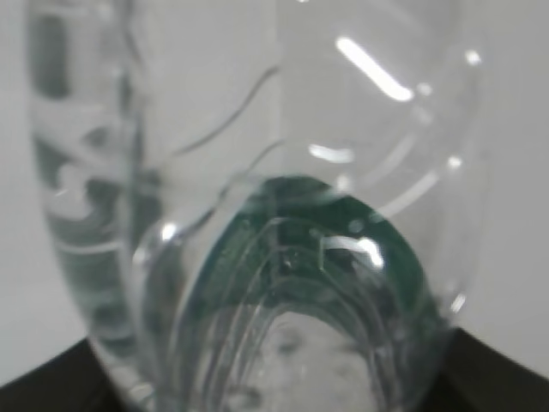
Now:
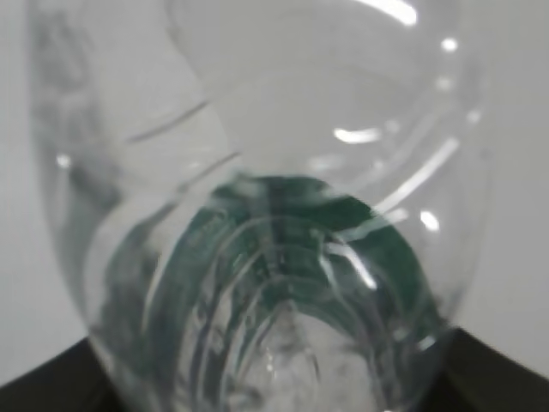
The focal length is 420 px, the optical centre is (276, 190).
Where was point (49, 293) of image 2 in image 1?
[28, 217]
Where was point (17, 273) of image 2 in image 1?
[4, 188]
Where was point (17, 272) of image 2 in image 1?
[4, 187]
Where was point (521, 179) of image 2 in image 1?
[510, 242]
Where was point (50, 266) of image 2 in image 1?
[36, 191]
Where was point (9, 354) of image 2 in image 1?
out of view
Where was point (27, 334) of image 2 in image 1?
out of view
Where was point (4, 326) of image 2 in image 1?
out of view
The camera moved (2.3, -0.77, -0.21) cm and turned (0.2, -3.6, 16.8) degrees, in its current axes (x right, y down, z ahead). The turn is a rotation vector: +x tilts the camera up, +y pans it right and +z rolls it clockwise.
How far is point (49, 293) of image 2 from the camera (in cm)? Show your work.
In image 1: (28, 217)
Lens distortion: small
Corrected for the turn = (28, 217) rotated by (-0.2, 3.6, -16.8) degrees = (80, 282)
Shift in x = 80 - 49 = 31 px
Pixels from centre = 80 - 276 = -196 px
Depth = (focal length × move right - pixels from centre × move ahead) / shift = (420 × 2.3 - (-196) × (-0.21)) / 31 = (966 - 41.16) / 31 = 924.84 / 31 = 29.8 cm
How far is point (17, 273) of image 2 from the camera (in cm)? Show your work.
In image 1: (4, 188)
Lens distortion: small
Corrected for the turn = (4, 188) rotated by (-0.2, 3.6, -16.8) degrees = (50, 262)
Shift in x = 50 - 17 = 33 px
Pixels from centre = 50 - 276 = -226 px
Depth = (focal length × move right - pixels from centre × move ahead) / shift = (420 × 2.3 - (-226) × (-0.21)) / 33 = (966 - 47.46) / 33 = 918.54 / 33 = 27.8 cm
